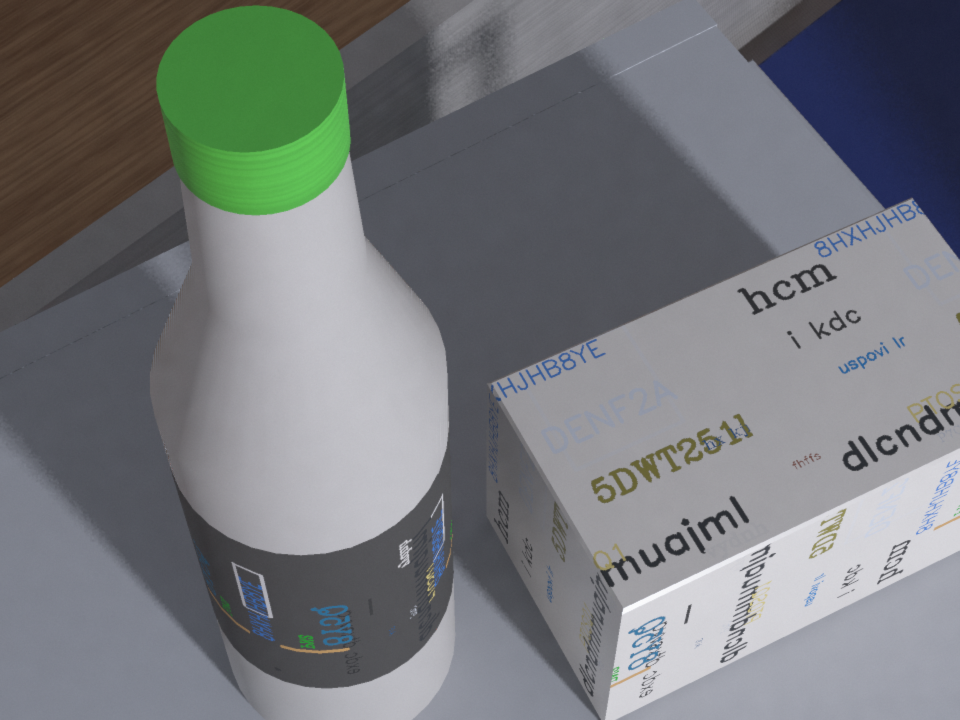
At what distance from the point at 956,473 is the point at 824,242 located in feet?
0.218

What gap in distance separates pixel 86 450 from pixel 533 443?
148mm

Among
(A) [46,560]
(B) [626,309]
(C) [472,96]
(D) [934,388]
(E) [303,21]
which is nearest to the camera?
(E) [303,21]

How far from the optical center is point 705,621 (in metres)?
0.458

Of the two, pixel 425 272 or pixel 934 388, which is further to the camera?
pixel 425 272

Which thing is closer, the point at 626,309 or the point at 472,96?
the point at 626,309

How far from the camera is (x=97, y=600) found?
1.662 feet

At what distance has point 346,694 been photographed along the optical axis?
0.456 meters

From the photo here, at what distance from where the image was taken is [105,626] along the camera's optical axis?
1.649ft

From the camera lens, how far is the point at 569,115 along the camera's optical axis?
0.590m

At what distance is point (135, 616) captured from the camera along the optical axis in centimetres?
50.4

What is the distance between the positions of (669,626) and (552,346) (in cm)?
12.2

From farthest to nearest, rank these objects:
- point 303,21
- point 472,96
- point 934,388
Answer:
point 472,96 → point 934,388 → point 303,21

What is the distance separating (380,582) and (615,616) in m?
0.058

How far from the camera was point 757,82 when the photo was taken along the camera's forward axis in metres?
0.597

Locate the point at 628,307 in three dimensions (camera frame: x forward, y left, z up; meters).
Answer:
(0.554, -0.043, 0.015)

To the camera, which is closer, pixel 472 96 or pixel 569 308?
pixel 569 308

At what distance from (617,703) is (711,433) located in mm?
78

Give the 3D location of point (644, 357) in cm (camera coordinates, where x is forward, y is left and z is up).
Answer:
(45.9, -4.0, 0.1)

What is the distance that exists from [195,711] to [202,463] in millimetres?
143

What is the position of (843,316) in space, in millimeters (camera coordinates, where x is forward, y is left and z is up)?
(465, -89, 11)

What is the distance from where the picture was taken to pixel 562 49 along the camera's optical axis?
0.971 metres

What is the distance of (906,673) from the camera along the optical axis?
1.626 feet
